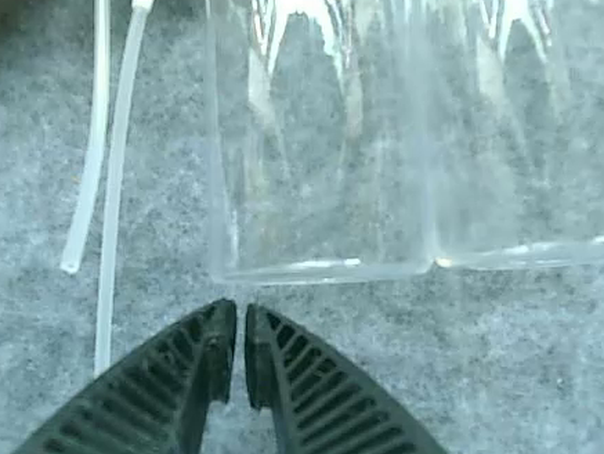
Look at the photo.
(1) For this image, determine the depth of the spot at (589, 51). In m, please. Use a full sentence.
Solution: From where the picture was taken, the spot at (589, 51) is about 0.145 m away.
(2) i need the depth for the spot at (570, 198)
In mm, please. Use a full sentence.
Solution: The distance between the lens and the spot at (570, 198) is 141 mm.
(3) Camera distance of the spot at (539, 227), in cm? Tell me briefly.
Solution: The spot at (539, 227) is at a depth of 14.0 cm.
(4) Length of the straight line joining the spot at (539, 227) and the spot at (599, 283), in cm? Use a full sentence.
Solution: The direct distance between the spot at (539, 227) and the spot at (599, 283) works out to 1.7 cm.
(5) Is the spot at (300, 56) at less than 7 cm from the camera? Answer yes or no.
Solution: No
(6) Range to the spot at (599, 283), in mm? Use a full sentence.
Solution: The z-distance from the camera to the spot at (599, 283) is 139 mm.
